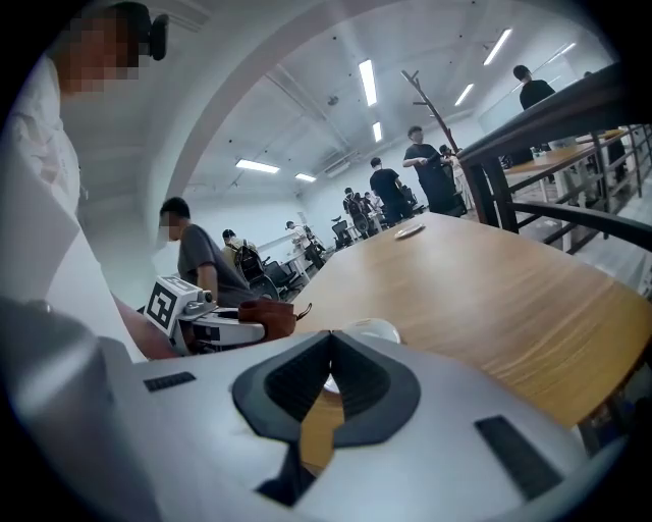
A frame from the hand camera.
| plate (x, y) | x=373, y=329 |
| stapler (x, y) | No stapler in this image. |
| spatial distance the spot at x=219, y=205 to the spot at x=220, y=338 | 4.39 metres. |
